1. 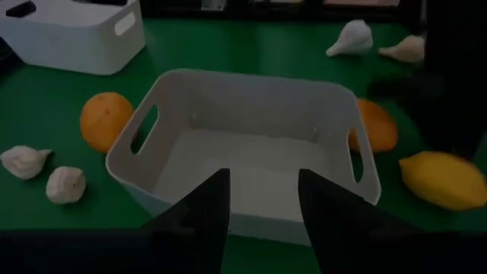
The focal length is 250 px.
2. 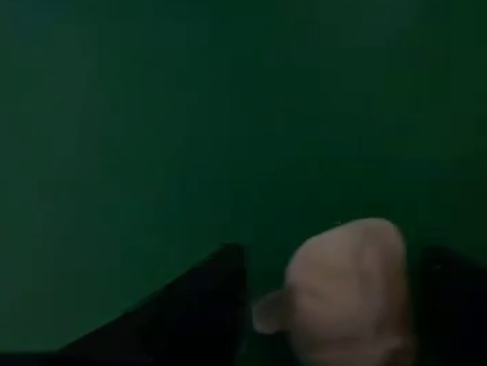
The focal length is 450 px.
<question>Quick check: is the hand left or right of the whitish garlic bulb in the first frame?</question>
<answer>right</answer>
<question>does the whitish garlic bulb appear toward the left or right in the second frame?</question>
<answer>right</answer>
